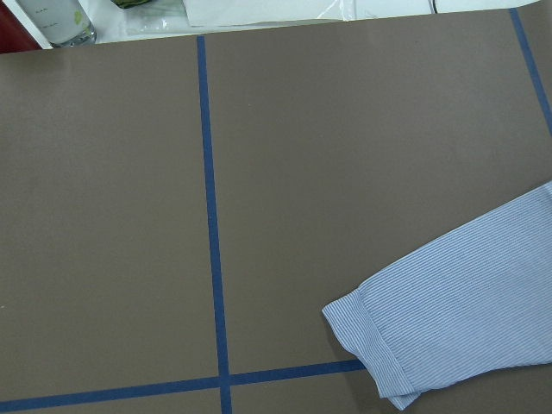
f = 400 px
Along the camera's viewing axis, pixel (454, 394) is 0.391 m out.
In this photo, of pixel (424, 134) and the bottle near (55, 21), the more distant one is the bottle near (55, 21).
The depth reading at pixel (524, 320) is 0.409 m.
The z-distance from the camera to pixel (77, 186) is 0.447 m.
